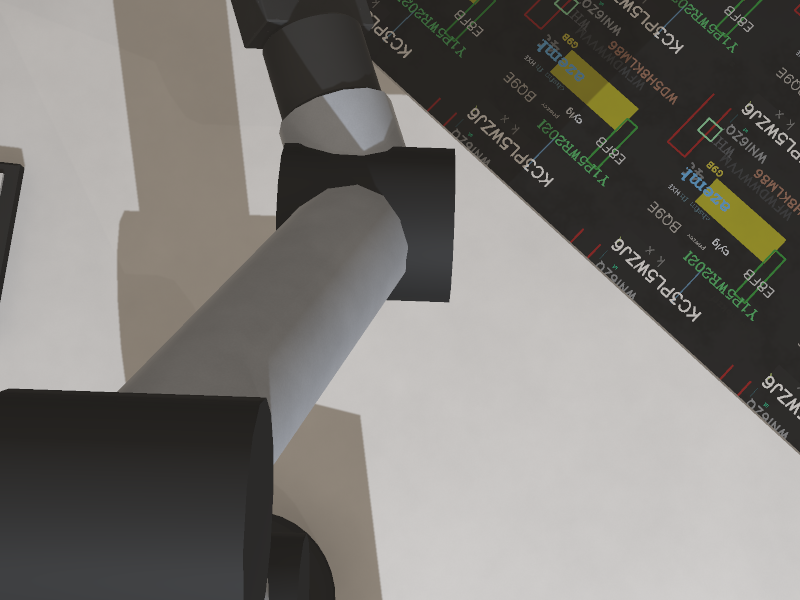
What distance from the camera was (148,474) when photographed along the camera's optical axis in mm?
416

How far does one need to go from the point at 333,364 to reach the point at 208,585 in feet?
0.561

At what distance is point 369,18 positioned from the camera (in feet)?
2.479

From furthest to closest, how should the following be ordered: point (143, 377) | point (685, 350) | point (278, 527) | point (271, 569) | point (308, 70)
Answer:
point (685, 350) > point (278, 527) > point (308, 70) > point (271, 569) > point (143, 377)

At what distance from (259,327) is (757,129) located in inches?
53.17

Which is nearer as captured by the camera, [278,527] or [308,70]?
[308,70]

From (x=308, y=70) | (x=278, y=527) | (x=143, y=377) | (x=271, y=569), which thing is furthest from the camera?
(x=278, y=527)

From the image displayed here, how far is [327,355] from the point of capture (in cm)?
55.6

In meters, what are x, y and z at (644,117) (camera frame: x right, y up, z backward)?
(0.346, 0.258, -1.729)

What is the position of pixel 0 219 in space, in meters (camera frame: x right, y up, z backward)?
(-0.285, 0.057, -0.871)

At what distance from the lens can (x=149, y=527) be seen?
411mm

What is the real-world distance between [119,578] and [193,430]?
55 mm

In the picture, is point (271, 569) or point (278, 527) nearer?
point (271, 569)

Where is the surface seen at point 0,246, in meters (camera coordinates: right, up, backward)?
(-0.284, 0.038, -0.868)

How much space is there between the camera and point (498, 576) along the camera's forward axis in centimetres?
83.8

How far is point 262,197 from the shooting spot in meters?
0.889

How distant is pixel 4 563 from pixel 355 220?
0.282 m

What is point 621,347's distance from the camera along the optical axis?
0.868m

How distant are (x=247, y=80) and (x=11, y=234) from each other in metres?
0.205

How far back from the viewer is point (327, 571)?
2.649ft

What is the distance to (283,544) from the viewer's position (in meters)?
0.665

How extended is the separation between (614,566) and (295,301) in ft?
1.286

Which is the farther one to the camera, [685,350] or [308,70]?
[685,350]
